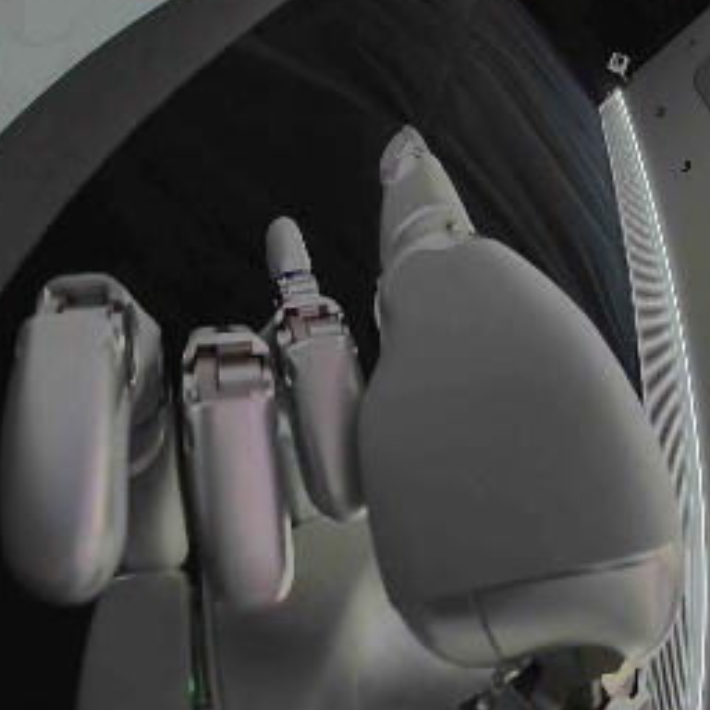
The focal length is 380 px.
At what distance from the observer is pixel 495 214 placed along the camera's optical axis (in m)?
0.989

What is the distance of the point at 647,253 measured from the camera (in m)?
1.618

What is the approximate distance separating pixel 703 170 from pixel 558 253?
1290 millimetres

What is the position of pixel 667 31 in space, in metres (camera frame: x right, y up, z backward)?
(2.249, 1.814, -1.647)

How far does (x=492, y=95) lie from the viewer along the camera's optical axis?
1162 mm

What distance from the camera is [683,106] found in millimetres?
1533

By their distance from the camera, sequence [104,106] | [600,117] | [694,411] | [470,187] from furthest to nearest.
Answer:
[600,117] → [694,411] → [470,187] → [104,106]

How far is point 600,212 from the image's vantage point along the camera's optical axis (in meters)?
1.606

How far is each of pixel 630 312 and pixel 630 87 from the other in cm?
159.9

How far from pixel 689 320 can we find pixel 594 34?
1766mm

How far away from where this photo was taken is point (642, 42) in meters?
1.779

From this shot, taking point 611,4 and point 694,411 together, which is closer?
point 694,411

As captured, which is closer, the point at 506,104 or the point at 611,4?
the point at 506,104

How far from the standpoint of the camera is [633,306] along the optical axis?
1617 millimetres

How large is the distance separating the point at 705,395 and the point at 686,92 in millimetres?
1641

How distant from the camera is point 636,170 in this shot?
1.810 metres

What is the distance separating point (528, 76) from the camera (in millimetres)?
1454

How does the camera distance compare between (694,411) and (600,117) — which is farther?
(600,117)

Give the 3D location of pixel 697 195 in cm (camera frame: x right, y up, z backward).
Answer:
(184.2, 63.1, -138.7)

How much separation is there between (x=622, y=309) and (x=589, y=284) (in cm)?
39.3

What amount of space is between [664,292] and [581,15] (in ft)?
5.372

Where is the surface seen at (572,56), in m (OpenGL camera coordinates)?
(1.553, 1.688, -2.013)

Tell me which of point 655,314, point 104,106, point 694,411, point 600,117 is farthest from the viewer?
point 600,117
